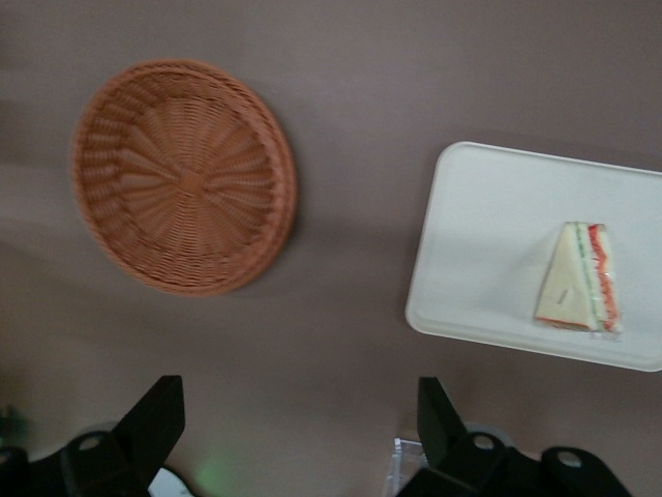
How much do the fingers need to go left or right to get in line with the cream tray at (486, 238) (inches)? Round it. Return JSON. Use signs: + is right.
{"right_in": 9}
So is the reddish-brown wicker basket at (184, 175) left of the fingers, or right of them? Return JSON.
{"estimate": "left"}
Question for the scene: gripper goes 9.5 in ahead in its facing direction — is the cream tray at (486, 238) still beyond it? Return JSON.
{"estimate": true}
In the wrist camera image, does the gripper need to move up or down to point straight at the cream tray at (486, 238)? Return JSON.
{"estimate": "up"}
